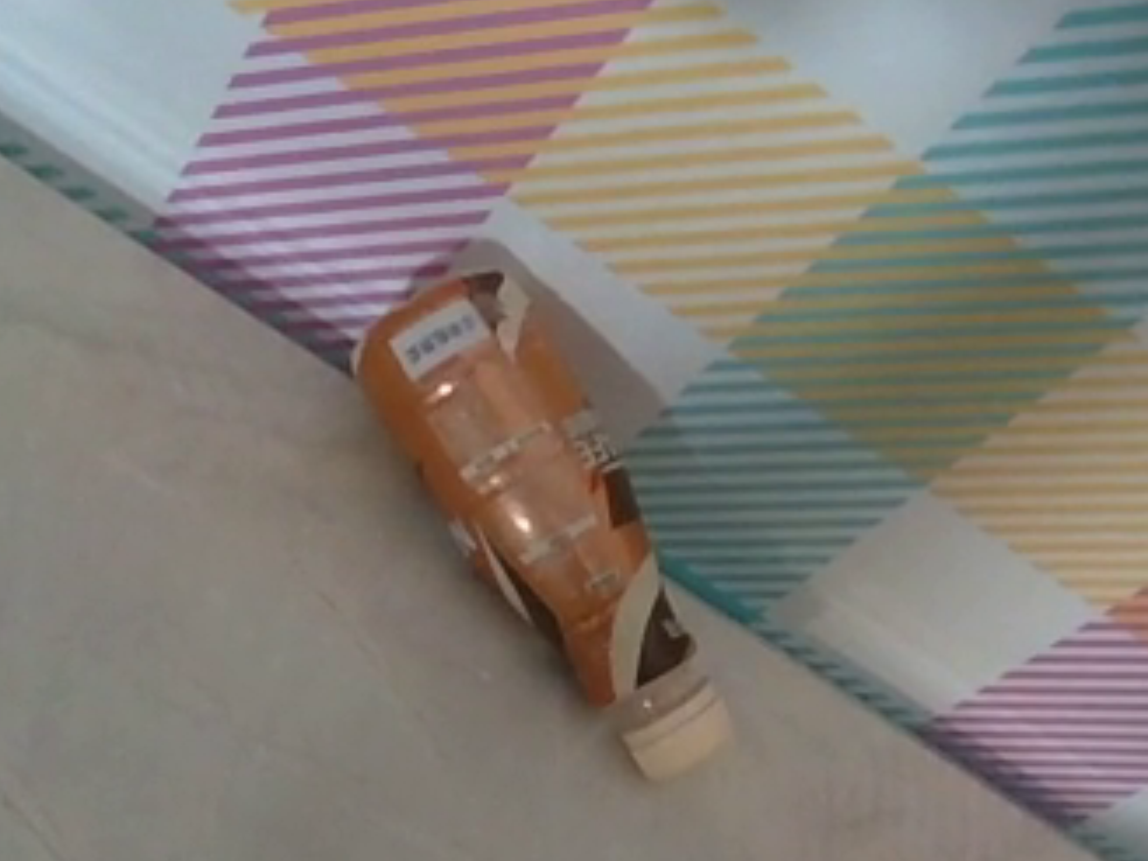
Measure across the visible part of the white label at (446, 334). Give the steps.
Actual span ≈ 2.8 cm
Opposite edges: (398, 360), (481, 316)
Span in the image = √((481 − 398)² + (360 − 316)²) = 94 px
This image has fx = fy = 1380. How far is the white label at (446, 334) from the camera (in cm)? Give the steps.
Depth = focal length × actual span / span in the image = 1380 × 2.8 / 94 = 41.1 cm
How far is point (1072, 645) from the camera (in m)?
0.509
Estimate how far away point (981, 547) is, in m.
0.487
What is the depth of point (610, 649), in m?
0.417
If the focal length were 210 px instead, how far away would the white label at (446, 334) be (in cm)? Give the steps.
Depth = focal length × actual span / span in the image = 210 × 2.8 / 94 = 6.3 cm
